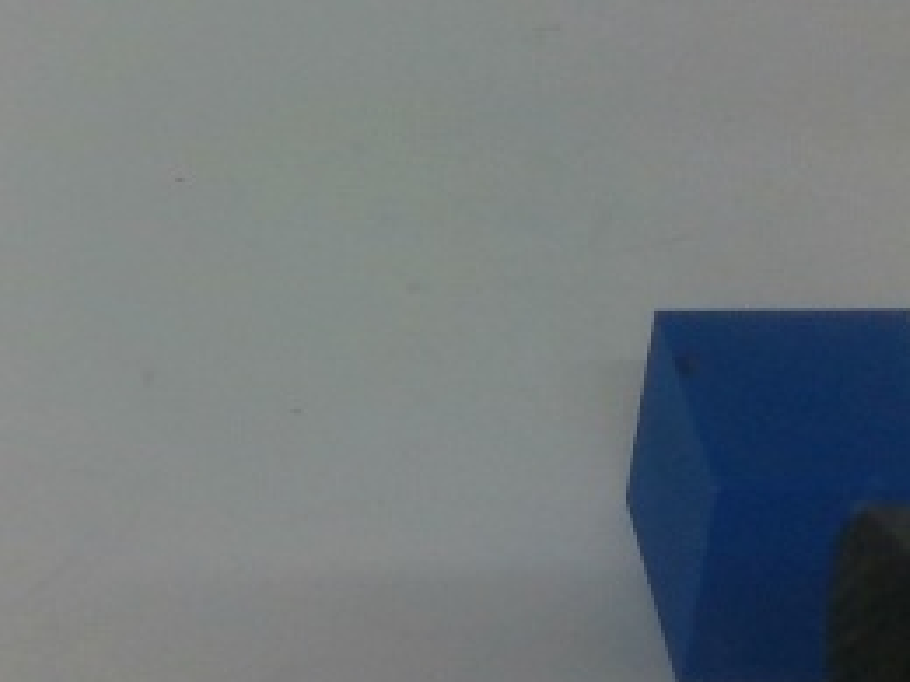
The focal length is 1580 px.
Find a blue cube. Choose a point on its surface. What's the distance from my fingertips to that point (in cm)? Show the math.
Where the fingertips would meet: at (359, 648), depth ≈ 11.9 cm
Blue cube: at (810, 424), depth ≈ 27.9 cm
Forward = object depth - fingertip depth = 27.9 - 11.9 = 16.0 cm
Right of the fingertips ≈ 8.4 cm
Down from the fingertips ≈ 0.2 cm
Straight-line distance = √(forward² + right² + down²) = √(16.0² + 8.4² + 0.2²) = 18.1 cm
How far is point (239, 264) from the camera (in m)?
0.410
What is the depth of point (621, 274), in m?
0.407
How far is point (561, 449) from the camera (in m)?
0.350
